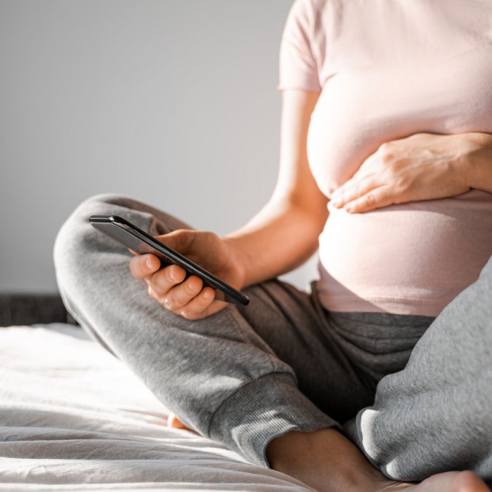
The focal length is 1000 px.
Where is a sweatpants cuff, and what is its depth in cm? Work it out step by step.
Pixel: (265, 416)
Edge pixels: (208, 433), (313, 403)
Size in pixels = √((313 - 208)² + (433 - 403)²) = 109 px
Physical size ≈ 9.3 cm
Depth = focal length × physical size / size in pixels = 1000 × 9.3 / 109 = 85.3 cm
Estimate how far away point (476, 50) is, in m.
0.956
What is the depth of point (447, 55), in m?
0.973
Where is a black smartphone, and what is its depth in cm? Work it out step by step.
Pixel: (163, 253)
Edge pixels: (92, 215), (248, 301)
Size in pixels = √((248 - 92)² + (301 - 215)²) = 178 px
Physical size ≈ 14.9 cm
Depth = focal length × physical size / size in pixels = 1000 × 14.9 / 178 = 83.7 cm
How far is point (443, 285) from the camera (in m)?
0.902
